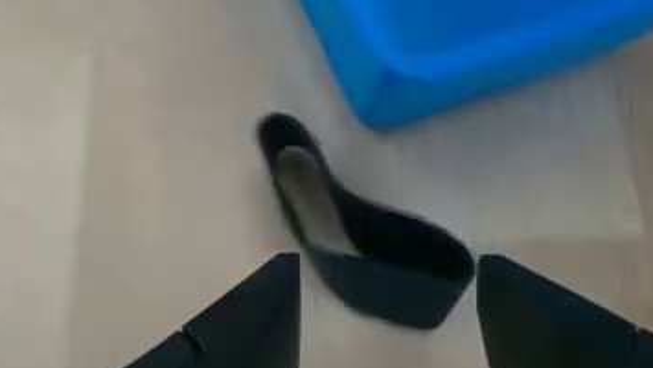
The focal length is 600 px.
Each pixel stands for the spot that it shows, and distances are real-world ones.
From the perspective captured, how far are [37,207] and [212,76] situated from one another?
51 mm

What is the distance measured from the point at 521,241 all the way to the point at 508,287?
0.200 ft

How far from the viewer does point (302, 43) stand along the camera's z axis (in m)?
0.16

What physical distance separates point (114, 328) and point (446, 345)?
7.4 centimetres

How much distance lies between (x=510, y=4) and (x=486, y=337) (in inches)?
4.08

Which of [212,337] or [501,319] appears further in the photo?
[501,319]

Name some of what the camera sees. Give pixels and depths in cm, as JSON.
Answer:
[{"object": "black clip", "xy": [363, 232], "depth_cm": 13.7}]

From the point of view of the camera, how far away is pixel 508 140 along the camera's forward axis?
0.16 meters

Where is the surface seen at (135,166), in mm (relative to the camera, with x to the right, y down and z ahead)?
(-45, -4, 142)

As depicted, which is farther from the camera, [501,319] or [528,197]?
[528,197]

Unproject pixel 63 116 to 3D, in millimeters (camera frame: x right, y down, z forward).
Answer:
(-63, -16, 143)

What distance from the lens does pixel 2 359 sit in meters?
0.12

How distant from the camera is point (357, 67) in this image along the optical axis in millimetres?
121

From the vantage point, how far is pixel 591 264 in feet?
0.49

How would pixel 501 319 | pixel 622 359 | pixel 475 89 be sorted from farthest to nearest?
pixel 475 89 → pixel 501 319 → pixel 622 359

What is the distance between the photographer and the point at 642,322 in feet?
0.47

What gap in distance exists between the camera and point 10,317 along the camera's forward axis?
0.13 meters

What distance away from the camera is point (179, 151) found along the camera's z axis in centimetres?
14.4
